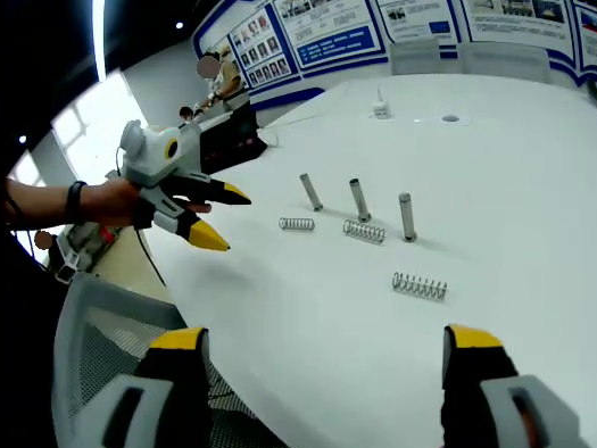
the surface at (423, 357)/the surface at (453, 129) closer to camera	the surface at (423, 357)
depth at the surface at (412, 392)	13.1 centimeters
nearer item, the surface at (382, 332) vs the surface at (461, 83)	the surface at (382, 332)
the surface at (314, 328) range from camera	21.1 centimeters
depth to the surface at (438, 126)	39.9 centimeters
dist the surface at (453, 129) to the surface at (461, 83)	44.6 centimeters
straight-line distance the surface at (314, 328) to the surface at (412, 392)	10.9 centimeters
